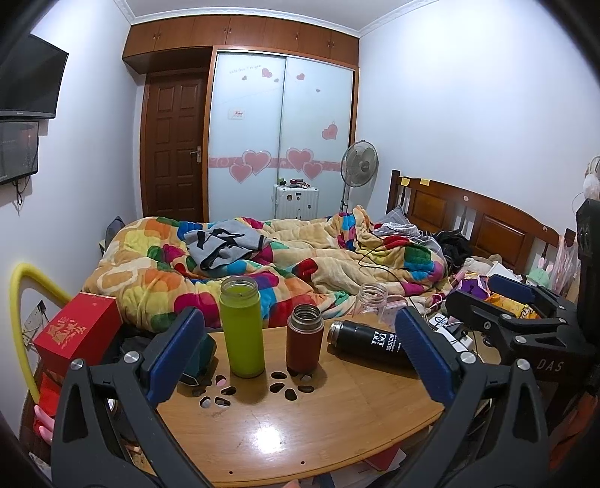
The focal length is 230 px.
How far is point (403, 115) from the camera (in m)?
1.59
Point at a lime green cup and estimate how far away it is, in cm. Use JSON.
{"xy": [242, 326], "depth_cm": 31.2}
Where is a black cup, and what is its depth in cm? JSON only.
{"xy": [369, 344], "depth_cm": 38.8}
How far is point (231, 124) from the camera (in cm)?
196.3
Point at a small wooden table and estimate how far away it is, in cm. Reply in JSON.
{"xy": [293, 432], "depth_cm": 25.7}
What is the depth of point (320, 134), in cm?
223.7
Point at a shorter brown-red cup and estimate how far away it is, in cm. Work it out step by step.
Location: (305, 338)
Edge pixels: (286, 336), (322, 340)
Apparent size = √((322 - 286)² + (340 - 336)²) = 36 px
Real size ≈ 5.8 cm
Depth = focal length · real size / apparent size = 230 · 5.8 / 36 = 37.1 cm
